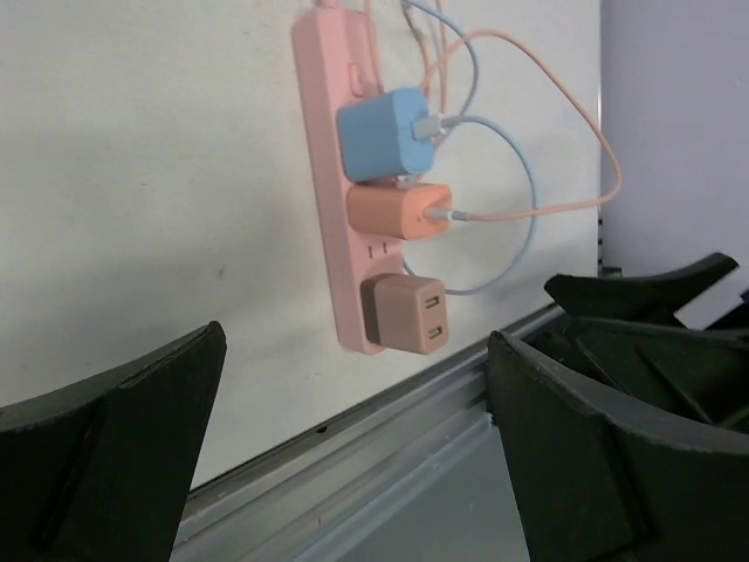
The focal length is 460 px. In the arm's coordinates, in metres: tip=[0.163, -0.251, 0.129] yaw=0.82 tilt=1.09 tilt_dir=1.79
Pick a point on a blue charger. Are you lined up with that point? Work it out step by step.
Blue charger: pixel (380, 149)
Spot straight below the gripper: (188, 307)
Error right in the image ≈ 0.075 m
Error up in the image ≈ 0.082 m
Image right, in the arm's axes = (cos(yaw), sin(yaw)) = (cos(0.82), sin(0.82)) = (0.682, 0.731)
Image up, in the arm's axes = (-sin(yaw), cos(yaw)) = (-0.731, 0.682)
Move = error right × image right + error up × image up = 0.075 × (0.682, 0.731) + 0.082 × (-0.731, 0.682) = (-0.009, 0.111) m
New position = tip + move = (0.163, -0.251) + (-0.009, 0.111) = (0.154, -0.140) m
Distance to move = √((-0.009)² + 0.111²) = 0.111 m
Lined up (within 0.02 m)? 0.111 ≥ 0.02, so no
